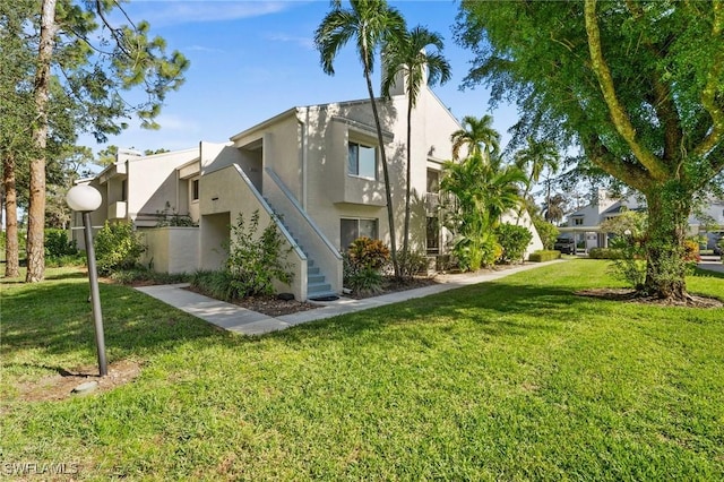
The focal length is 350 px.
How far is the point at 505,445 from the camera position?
3285 millimetres

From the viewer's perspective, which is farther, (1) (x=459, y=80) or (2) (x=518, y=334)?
(1) (x=459, y=80)

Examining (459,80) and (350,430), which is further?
(459,80)

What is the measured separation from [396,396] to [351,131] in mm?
11049

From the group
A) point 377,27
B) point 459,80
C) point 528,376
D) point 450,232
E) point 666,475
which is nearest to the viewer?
point 666,475

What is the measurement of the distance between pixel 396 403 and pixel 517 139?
11850 millimetres

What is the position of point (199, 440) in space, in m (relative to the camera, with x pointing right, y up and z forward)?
(-1.59, -1.95, 3.38)

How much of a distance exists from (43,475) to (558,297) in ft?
36.9

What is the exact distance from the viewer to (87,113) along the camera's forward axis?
41.7 feet

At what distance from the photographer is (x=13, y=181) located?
49.6 ft

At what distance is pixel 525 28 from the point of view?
7.93 metres

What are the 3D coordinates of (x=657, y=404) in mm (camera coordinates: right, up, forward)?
(3414, -1887, 3998)

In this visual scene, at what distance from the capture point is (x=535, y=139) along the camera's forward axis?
1258cm

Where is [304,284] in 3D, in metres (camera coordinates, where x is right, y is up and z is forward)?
(-1.67, -1.27, 10.12)

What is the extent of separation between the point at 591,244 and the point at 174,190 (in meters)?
52.5

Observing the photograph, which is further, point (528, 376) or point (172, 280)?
point (172, 280)

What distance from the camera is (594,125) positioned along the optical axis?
897 cm

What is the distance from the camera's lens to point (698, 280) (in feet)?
43.4

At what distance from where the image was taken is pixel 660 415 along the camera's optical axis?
377 cm

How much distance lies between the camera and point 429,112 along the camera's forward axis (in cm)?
1827

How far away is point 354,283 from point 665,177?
8861mm

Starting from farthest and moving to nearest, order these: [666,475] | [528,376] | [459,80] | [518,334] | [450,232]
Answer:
[450,232] > [459,80] > [518,334] > [528,376] > [666,475]

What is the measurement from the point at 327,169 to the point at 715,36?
408 inches
